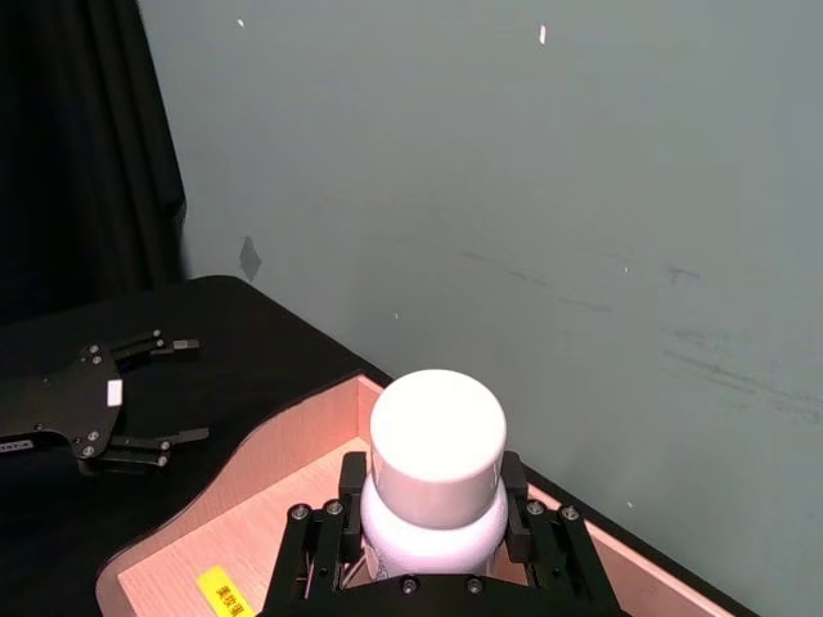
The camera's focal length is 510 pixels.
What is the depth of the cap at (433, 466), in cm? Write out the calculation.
Real size ≈ 4.0 cm
Endpoints: (427, 527), (445, 370)
Apparent size = √((445 − 427)² + (527 − 370)²) = 158 px
Depth = focal length × real size / apparent size = 510 × 4.0 / 158 = 12.9 cm
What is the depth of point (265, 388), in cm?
57.8
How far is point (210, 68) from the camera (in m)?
0.72
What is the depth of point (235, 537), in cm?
30.0
